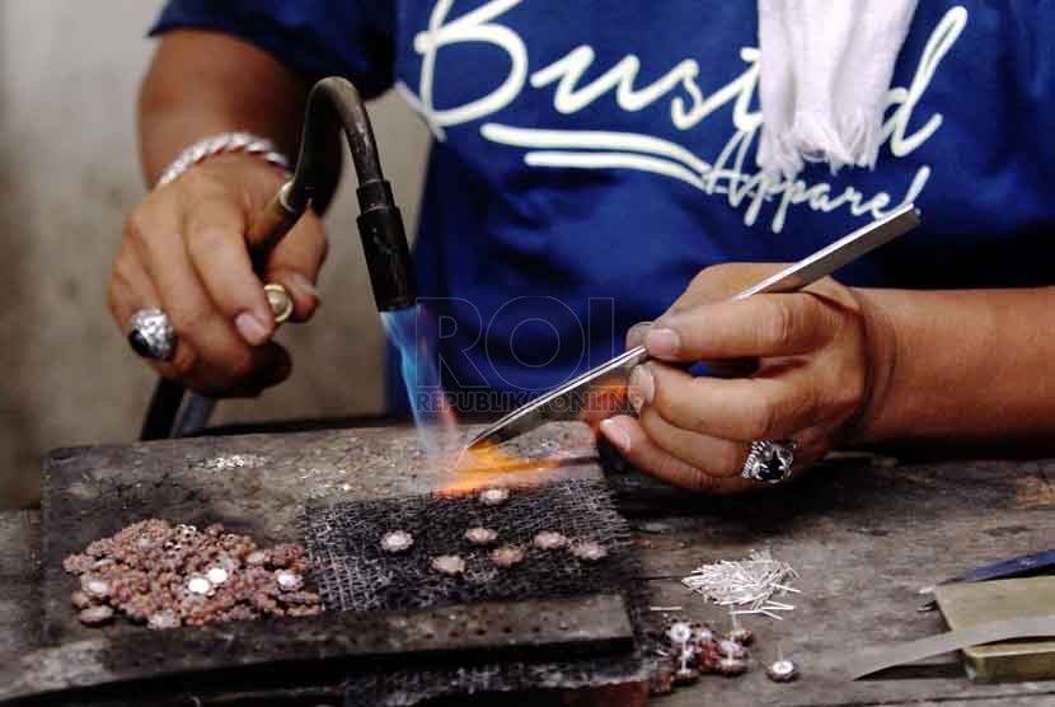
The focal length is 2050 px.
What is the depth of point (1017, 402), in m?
0.93
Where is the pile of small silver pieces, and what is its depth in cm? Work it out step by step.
Pixel: (187, 577)
Opposite edges: (62, 565), (304, 580)
Apparent size = sqrt((304 - 62)**2 + (580 - 565)**2) = 242 px
True size ~ 9.4 cm
Depth = focal length * true size / apparent size = 2050 * 9.4 / 242 = 79.6 cm
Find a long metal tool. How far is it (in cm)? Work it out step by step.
Pixel: (620, 368)
Opposite edges: (472, 448), (918, 211)
Apparent size = sqrt((918 - 472)**2 + (448 - 211)**2) = 505 px
True size ~ 20.8 cm
Depth = focal length * true size / apparent size = 2050 * 20.8 / 505 = 84.4 cm
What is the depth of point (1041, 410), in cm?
93.7
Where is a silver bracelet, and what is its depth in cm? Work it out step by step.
Pixel: (221, 149)
Opposite edges: (162, 173), (276, 145)
Apparent size = sqrt((276 - 162)**2 + (173 - 145)**2) = 117 px
True size ~ 6.3 cm
Depth = focal length * true size / apparent size = 2050 * 6.3 / 117 = 110.4 cm
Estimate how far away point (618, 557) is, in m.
0.81
